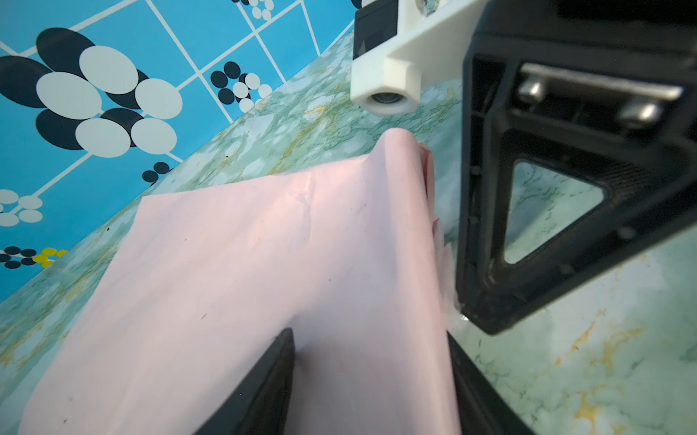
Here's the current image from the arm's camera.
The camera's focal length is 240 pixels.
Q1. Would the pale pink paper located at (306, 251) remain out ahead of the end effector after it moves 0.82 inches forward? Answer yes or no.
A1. Yes.

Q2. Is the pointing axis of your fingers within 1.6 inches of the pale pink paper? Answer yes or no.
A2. Yes.

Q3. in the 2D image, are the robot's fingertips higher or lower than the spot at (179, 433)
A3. Higher.

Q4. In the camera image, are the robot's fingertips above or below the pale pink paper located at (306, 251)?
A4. Below.

